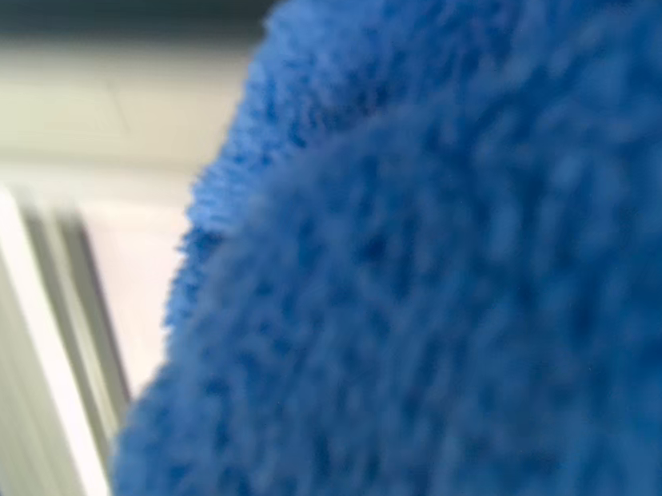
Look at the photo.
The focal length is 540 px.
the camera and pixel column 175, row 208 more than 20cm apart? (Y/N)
N

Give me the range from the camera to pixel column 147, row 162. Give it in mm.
89mm

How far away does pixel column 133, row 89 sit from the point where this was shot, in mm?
84mm

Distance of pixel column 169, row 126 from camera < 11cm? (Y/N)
Y

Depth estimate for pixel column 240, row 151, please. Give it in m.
0.074m

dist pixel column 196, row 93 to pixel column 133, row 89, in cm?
0.9cm

